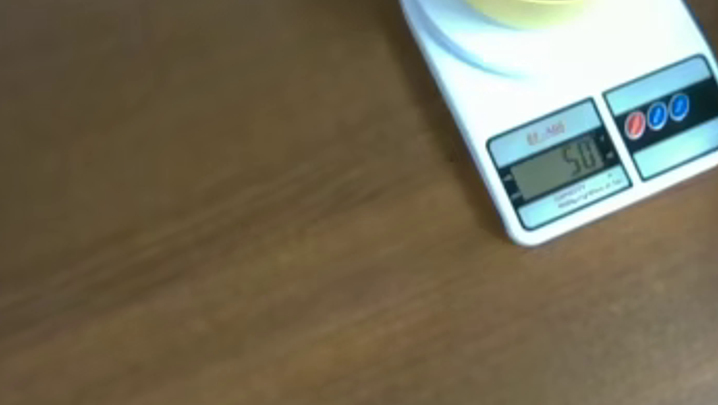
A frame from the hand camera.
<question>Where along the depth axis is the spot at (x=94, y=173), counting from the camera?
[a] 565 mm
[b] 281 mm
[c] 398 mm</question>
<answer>[c] 398 mm</answer>
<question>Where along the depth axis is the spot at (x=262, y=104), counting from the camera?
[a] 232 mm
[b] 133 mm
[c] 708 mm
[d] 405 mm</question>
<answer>[d] 405 mm</answer>
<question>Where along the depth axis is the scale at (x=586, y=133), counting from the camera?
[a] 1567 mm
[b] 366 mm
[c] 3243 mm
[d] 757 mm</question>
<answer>[b] 366 mm</answer>
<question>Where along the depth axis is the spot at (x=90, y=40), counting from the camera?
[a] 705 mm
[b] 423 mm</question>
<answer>[b] 423 mm</answer>
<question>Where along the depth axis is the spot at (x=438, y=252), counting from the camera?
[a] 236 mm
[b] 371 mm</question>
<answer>[b] 371 mm</answer>
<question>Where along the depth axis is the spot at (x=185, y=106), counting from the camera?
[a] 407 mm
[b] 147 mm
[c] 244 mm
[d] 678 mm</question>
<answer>[a] 407 mm</answer>
